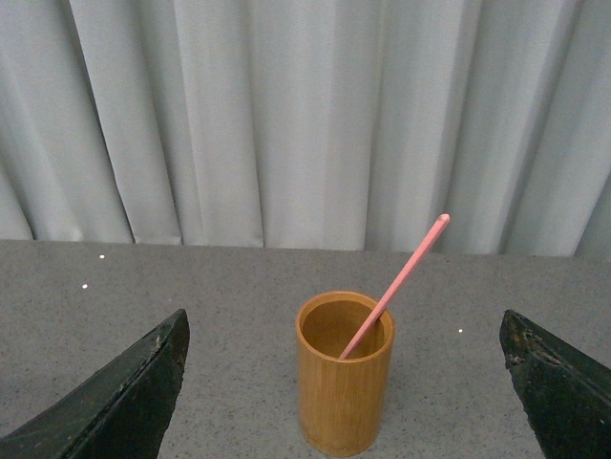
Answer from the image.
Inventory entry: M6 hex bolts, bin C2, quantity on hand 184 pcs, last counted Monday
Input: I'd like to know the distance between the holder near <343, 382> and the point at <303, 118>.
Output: The distance from the holder near <343, 382> to the point at <303, 118> is 0.371 m.
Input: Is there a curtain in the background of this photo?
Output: Yes, there is.
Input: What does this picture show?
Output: A brown cup with a pink stick leaning in it stands on a speckled grey surface in front of a pale grey curtain, with dark gripper fingers at both sides.
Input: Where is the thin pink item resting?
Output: Inside the brown cup
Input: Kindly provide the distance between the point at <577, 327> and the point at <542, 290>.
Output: The point at <577, 327> and the point at <542, 290> sit about 0.074 m from each other.
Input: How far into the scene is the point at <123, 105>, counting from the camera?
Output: The estimated depth of the point at <123, 105> from the camera is 0.516 m.
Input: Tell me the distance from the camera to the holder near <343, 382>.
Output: The distance from the camera to the holder near <343, 382> is 0.287 m.
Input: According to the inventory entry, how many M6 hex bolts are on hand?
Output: 184 pcs
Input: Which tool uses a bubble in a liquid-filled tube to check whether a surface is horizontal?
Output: A spirit level
